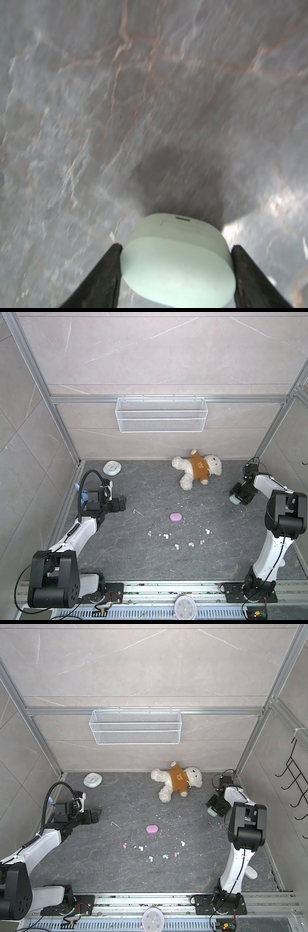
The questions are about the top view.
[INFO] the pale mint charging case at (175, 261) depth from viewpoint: 7.8 centimetres
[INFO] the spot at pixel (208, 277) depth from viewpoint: 7.5 centimetres
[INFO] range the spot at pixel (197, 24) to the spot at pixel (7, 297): 29.1 centimetres
